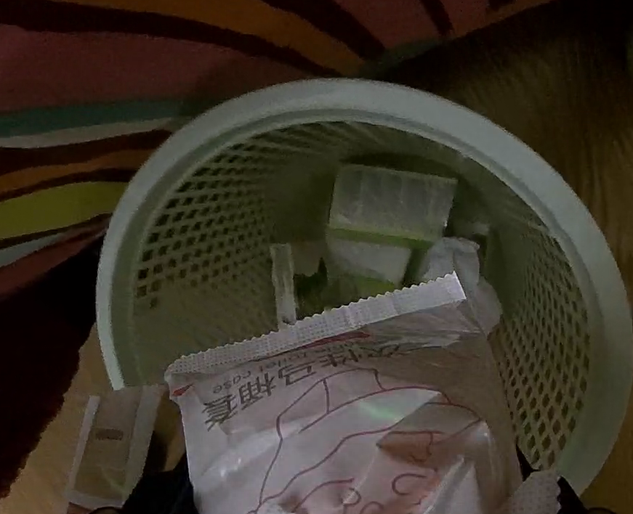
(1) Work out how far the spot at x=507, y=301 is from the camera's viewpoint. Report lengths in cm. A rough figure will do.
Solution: 29
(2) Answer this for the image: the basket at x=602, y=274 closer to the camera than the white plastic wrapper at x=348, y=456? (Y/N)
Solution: N.
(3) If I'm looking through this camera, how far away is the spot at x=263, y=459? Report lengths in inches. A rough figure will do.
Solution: 3
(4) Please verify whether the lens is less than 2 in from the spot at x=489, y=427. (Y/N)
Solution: N.
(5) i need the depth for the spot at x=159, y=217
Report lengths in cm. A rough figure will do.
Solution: 20
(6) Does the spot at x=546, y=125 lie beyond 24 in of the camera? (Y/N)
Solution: N.
